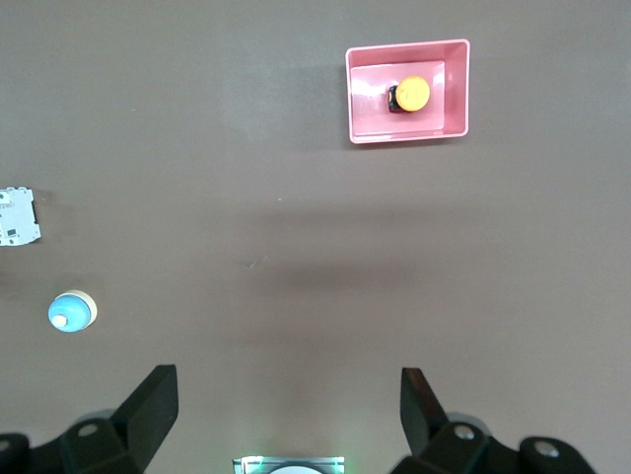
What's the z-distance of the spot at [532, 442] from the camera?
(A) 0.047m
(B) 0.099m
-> B
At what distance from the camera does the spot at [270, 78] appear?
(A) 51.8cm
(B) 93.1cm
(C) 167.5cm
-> A
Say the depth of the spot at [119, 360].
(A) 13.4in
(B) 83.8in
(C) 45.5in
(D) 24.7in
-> D
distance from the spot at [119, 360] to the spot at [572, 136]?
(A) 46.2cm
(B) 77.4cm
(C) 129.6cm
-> B
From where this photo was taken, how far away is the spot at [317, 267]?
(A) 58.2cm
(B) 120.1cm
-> A
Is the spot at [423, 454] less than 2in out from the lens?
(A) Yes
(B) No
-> B
